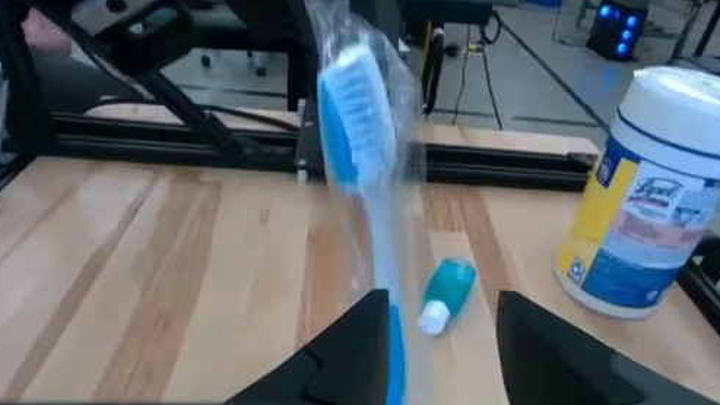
the toothbrush seen at (355,110) lateral offset from the jaws: left: 2.0 centimetres
the toothbrush seen at (355,110) forward distance from tips along the tool axis: 1.1 centimetres
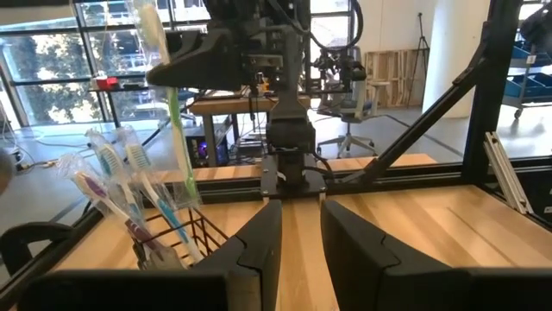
the toothbrush seen at (89,185) lateral offset from the jaws: left: 16.6 centimetres
the toothbrush seen at (89,185) forward distance from tips along the tool axis: 10.9 centimetres
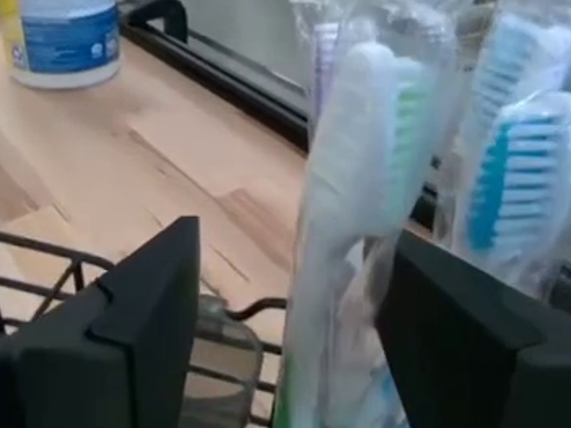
the toothbrush seen at (516,205) lateral offset from the jaws: right: 4.8 centimetres
